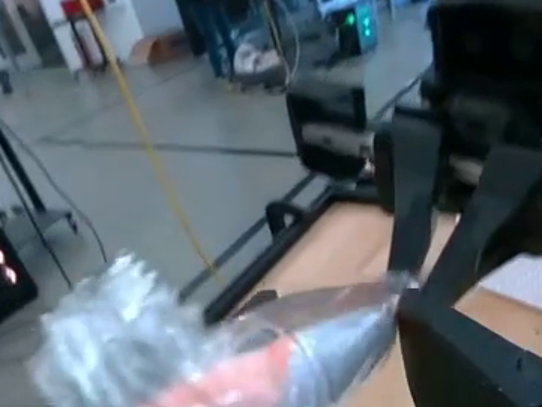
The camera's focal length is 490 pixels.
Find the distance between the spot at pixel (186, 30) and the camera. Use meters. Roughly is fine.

6.15m

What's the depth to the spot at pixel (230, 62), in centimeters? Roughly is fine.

497cm

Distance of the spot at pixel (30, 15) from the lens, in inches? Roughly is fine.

253in

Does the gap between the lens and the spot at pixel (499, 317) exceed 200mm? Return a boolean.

True

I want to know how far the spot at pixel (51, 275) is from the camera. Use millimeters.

2577mm

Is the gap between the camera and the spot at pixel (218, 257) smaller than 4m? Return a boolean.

True

